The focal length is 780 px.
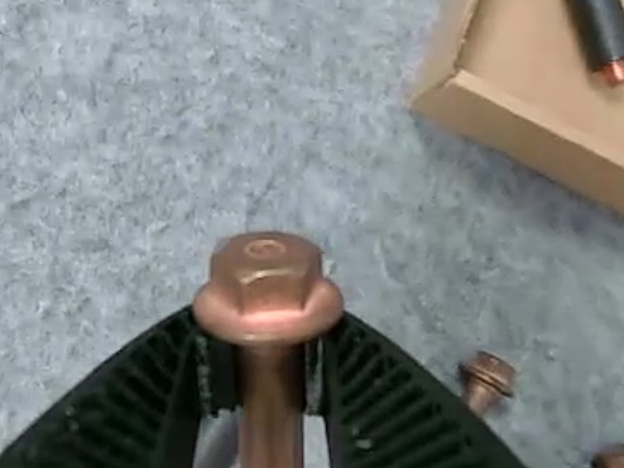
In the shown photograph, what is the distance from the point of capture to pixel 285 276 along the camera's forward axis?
0.116m

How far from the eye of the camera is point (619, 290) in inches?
11.39

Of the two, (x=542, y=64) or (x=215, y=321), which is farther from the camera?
(x=542, y=64)

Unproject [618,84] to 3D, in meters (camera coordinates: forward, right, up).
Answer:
(0.289, 0.113, 0.055)

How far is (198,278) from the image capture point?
0.255 m

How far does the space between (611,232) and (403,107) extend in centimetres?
9.0

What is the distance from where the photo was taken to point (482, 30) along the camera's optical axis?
11.25 inches

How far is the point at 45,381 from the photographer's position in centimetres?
24.1

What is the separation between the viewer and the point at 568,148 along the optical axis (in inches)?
9.95

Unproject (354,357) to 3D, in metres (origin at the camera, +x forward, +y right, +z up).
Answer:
(0.116, 0.006, -0.018)

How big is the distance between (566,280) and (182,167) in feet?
0.469

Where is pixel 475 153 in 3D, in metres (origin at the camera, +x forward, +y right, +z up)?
(0.283, 0.059, 0.029)

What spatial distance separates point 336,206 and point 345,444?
173 mm

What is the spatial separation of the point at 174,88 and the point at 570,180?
0.469 feet

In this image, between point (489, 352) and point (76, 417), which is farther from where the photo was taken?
point (489, 352)

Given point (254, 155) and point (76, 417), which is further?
point (254, 155)

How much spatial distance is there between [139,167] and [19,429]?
89mm

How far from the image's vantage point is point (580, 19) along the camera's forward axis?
0.284 m

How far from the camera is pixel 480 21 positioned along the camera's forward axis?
0.286 metres

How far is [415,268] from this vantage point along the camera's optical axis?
0.895ft

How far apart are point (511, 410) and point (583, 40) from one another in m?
0.136
